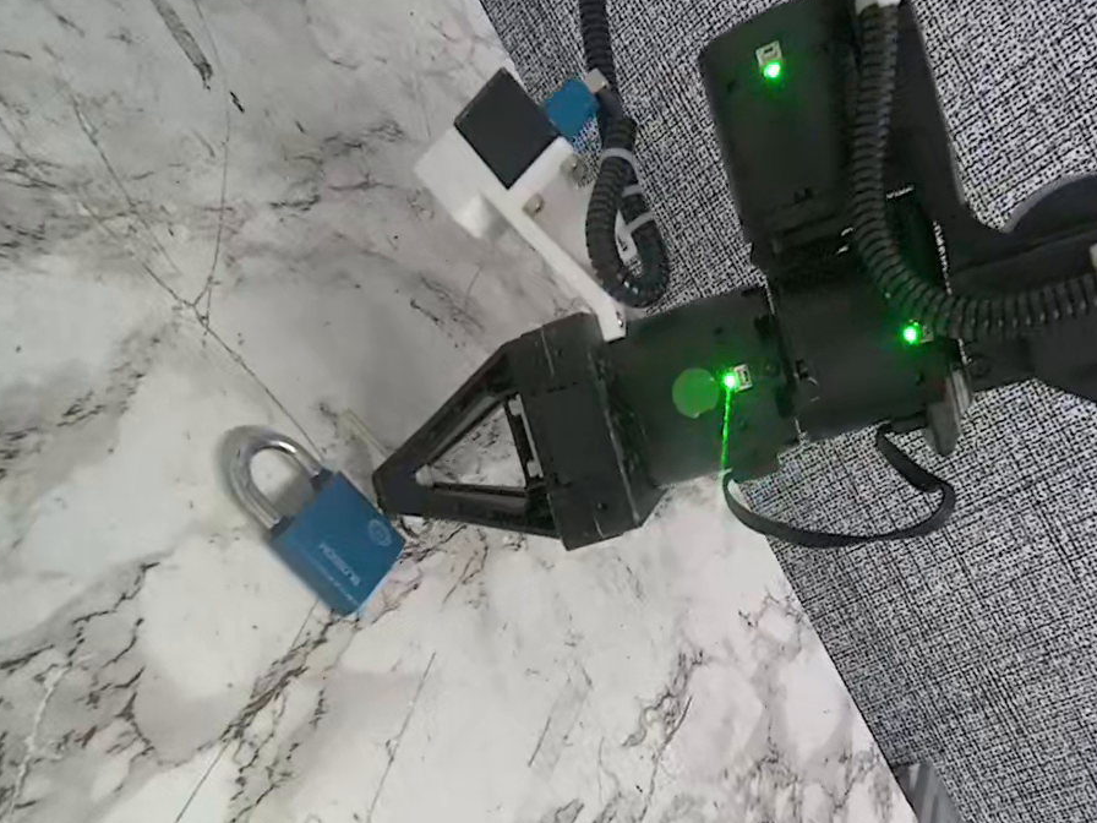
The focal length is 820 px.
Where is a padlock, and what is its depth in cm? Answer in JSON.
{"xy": [342, 544], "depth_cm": 28.0}
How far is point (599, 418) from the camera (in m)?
0.25
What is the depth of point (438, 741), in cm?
29.3
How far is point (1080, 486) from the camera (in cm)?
58.1
